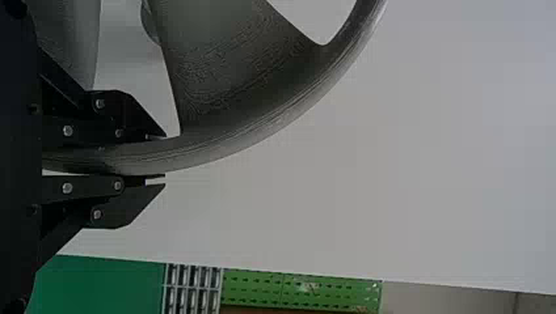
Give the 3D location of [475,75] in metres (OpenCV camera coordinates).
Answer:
(0.274, -0.118, 0.392)

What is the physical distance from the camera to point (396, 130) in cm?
38.6

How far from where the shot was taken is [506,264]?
418 mm

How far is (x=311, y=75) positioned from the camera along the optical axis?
13.1 centimetres

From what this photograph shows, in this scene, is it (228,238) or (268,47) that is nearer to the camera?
(268,47)

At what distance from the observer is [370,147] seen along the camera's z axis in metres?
0.384

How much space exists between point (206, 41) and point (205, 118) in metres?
0.039

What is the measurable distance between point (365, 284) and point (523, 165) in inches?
43.73

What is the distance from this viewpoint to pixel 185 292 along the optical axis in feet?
3.602

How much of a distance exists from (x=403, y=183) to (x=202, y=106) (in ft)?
1.097

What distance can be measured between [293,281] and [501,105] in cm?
115.0

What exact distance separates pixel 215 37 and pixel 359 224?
32.5 centimetres

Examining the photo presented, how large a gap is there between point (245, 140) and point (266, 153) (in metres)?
0.244

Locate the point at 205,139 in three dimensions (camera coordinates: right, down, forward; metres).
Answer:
(-0.032, -0.009, 0.122)

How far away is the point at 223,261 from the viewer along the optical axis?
37.7 centimetres

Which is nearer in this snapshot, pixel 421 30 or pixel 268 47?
pixel 268 47

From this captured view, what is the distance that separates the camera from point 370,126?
38.2cm

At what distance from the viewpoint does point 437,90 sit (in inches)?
15.27

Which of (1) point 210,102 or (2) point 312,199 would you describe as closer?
(1) point 210,102

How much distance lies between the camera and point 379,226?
394mm

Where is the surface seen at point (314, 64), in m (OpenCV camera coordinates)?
(0.017, -0.046, 0.137)

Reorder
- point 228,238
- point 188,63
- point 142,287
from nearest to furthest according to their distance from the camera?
1. point 188,63
2. point 228,238
3. point 142,287

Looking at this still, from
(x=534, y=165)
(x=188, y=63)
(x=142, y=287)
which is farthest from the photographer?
(x=142, y=287)
